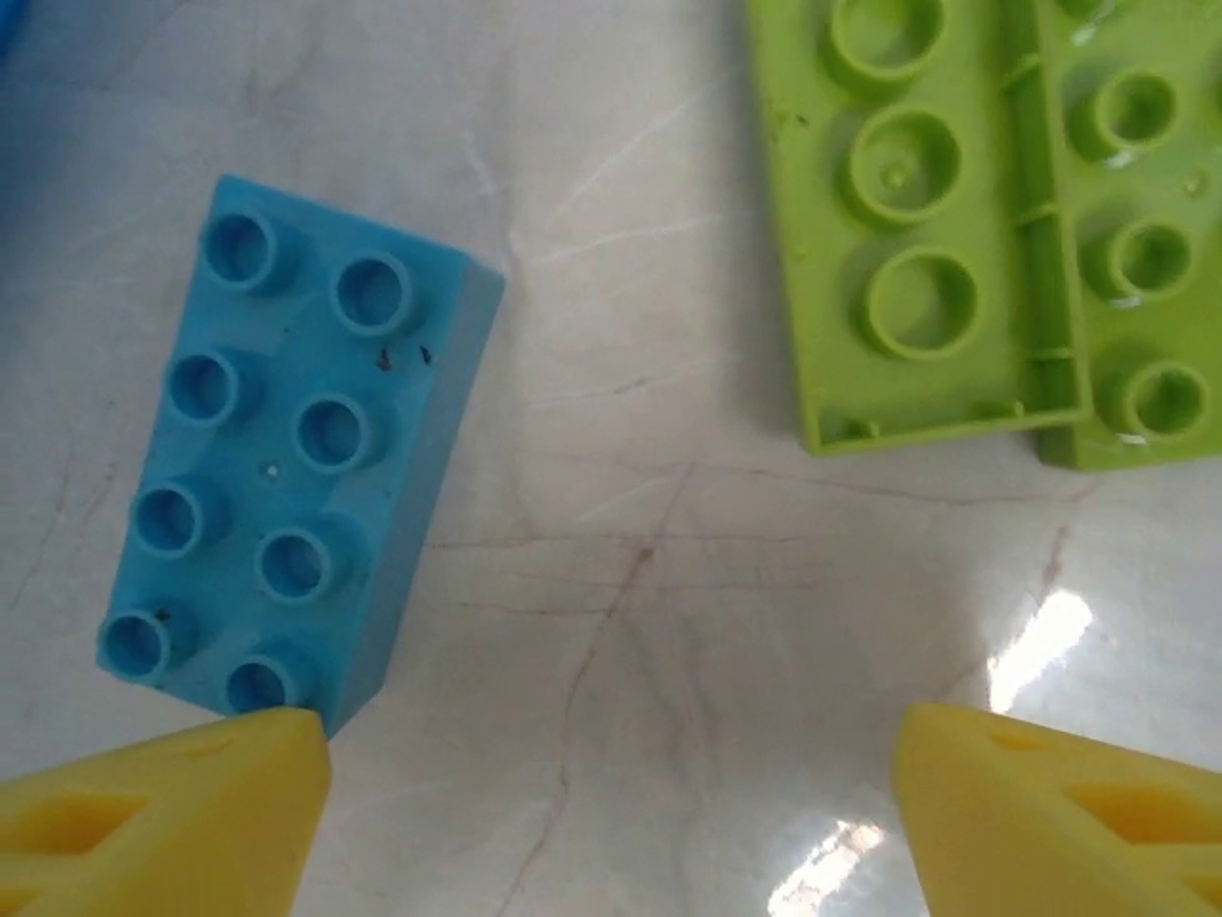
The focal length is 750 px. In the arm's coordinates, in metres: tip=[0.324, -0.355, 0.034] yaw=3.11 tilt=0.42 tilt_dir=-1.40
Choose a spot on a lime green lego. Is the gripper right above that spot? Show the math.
Lime green lego: at (913, 132)
Where the gripper would land: (614, 703)
Error right in the picture: about 0.037 m
Error up in the picture: about 0.073 m
Picture right, in the arm's axes = (cos(yaw), sin(yaw)) = (cos(3.11), sin(3.11)) = (-1.000, 0.032)
Picture up, in the arm's axes = (-sin(yaw), cos(yaw)) = (-0.032, -1.000)
Move = error right * picture right + error up * picture up = 0.037 * (-1.000, 0.032) + 0.073 * (-0.032, -1.000) = (-0.039, -0.072) m
Goal = tip + move = (0.324, -0.355) + (-0.039, -0.072) = (0.285, -0.427) m
Length of the move = sqrt((-0.039)^2 + (-0.072)^2) = 0.082 m
Lined up (within 0.02 m)? 0.082 >= 0.02, so no
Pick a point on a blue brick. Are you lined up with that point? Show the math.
Blue brick: at (333, 335)
Where the gripper would land: (614, 703)
Error right in the picture: about -0.032 m
Error up in the picture: about 0.051 m
Picture right, in the arm's axes = (cos(yaw), sin(yaw)) = (cos(3.11), sin(3.11)) = (-1.000, 0.032)
Picture up, in the arm's axes = (-sin(yaw), cos(yaw)) = (-0.032, -1.000)
Move = error right * picture right + error up * picture up = -0.032 * (-1.000, 0.032) + 0.051 * (-0.032, -1.000) = (0.030, -0.052) m
Goal = tip + move = (0.324, -0.355) + (0.030, -0.052) = (0.354, -0.407) m
Length of the move = sqrt(0.030^2 + (-0.052)^2) = 0.060 m
Lined up (within 0.02 m)? 0.060 >= 0.02, so no
